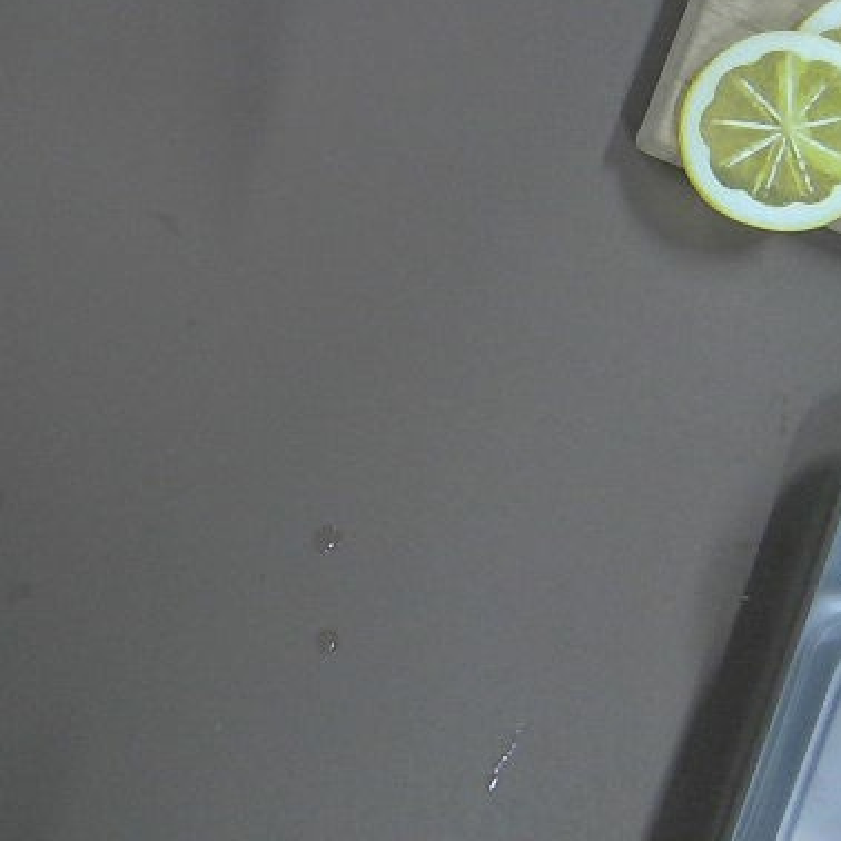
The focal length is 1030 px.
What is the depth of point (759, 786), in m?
0.303
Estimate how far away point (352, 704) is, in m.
0.325
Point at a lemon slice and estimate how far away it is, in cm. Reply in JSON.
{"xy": [786, 112], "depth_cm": 30.3}
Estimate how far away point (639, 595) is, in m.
0.327
